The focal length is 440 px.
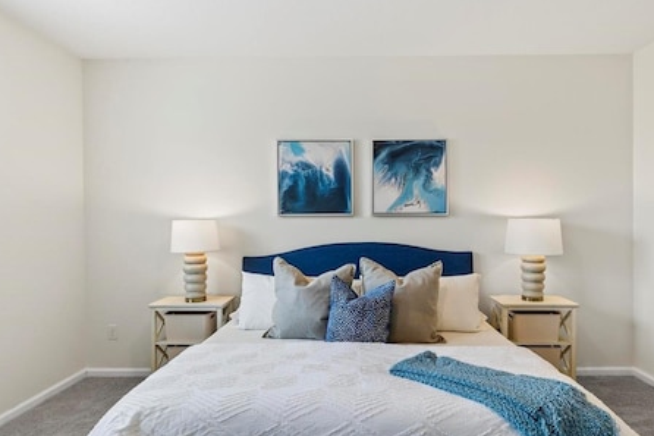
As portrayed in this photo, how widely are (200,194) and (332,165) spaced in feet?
3.75

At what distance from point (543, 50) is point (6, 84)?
391 cm

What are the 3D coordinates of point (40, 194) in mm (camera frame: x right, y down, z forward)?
(-2077, -172, 3385)

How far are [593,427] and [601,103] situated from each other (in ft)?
9.46

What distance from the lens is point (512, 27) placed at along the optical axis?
9.77 feet

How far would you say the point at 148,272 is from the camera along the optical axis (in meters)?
3.82

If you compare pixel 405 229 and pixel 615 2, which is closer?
pixel 615 2

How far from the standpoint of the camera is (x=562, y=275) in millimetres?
3509

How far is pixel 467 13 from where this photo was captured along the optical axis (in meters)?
2.80

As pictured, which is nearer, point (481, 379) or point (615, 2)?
point (481, 379)

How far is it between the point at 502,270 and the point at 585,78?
68.4 inches

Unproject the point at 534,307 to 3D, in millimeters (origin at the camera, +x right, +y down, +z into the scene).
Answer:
(1535, 659, 3108)

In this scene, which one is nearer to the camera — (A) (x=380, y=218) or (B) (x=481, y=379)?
(B) (x=481, y=379)

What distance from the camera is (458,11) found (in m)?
2.76

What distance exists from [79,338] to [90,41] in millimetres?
2368

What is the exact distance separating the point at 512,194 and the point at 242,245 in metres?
2.30

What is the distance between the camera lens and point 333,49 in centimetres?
347

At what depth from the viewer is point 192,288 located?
11.5 feet

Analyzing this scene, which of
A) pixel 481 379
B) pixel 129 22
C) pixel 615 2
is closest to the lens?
pixel 481 379

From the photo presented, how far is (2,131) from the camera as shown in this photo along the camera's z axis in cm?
306

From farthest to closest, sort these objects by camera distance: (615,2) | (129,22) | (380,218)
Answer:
(380,218) → (129,22) → (615,2)

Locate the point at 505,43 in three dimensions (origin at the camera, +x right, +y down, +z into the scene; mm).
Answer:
(1384, -1347, 3268)

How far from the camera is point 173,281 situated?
3.81 m
